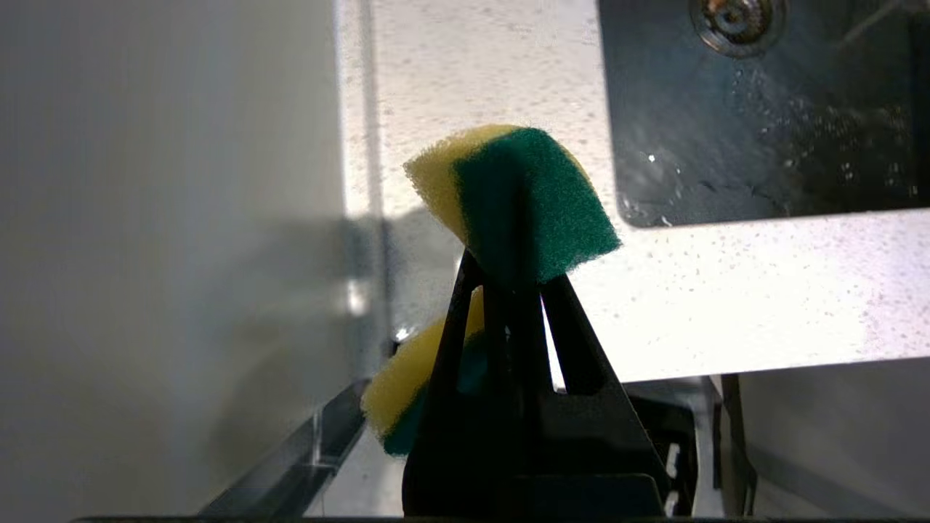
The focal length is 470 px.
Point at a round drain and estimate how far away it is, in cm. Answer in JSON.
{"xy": [737, 24], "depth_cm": 55.0}
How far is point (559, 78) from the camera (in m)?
0.32
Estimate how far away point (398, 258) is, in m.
0.31
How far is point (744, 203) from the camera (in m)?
0.53
